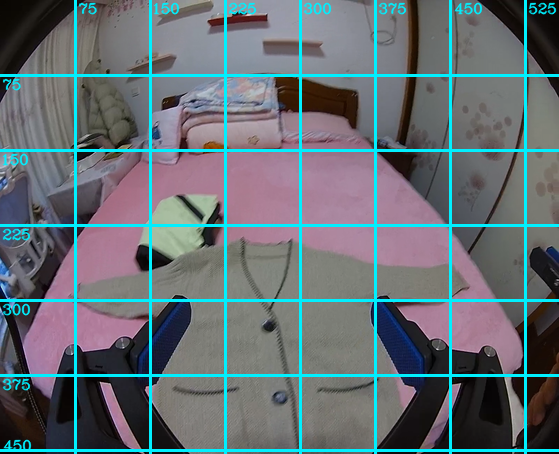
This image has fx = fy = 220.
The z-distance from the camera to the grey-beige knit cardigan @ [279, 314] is fifty centimetres.
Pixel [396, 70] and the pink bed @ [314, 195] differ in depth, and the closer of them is the pink bed @ [314, 195].
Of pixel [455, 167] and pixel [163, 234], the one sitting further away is pixel [455, 167].
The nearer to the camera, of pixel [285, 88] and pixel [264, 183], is pixel [264, 183].
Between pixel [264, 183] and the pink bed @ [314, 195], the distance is twenty-five centimetres.
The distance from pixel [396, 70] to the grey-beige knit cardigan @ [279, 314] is two hundred thirty-seven centimetres.
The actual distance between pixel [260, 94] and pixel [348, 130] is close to eighty-one centimetres.
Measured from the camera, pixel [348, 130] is one hundred fifty-six centimetres away.
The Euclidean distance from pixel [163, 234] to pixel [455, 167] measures one hundred ninety-three centimetres.
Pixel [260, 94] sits one hundred fifteen centimetres from the camera.
